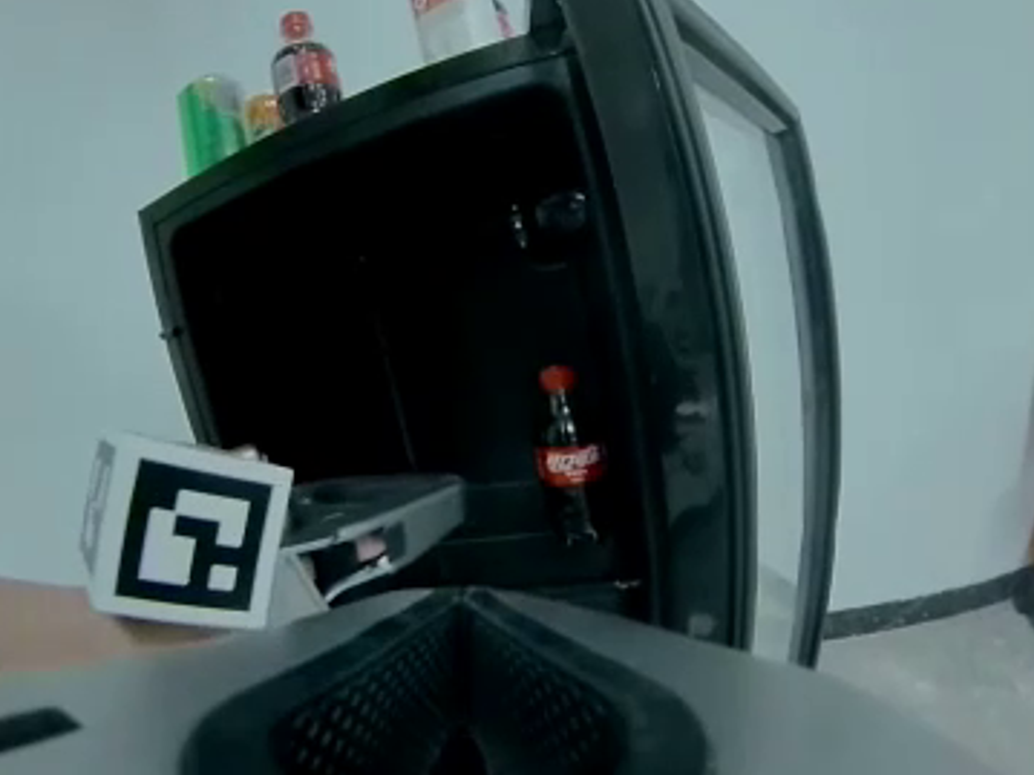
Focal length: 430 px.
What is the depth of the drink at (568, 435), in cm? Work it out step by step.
Physical size: about 14.5 cm
Endpoints: (560, 366), (582, 540)
Apparent size = sqrt((582 - 560)^2 + (540 - 366)^2) = 175 px
Depth = focal length * physical size / apparent size = 430 * 14.5 / 175 = 35.6 cm
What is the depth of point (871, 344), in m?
0.607
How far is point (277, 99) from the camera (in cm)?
32.3
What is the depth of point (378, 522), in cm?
21.5
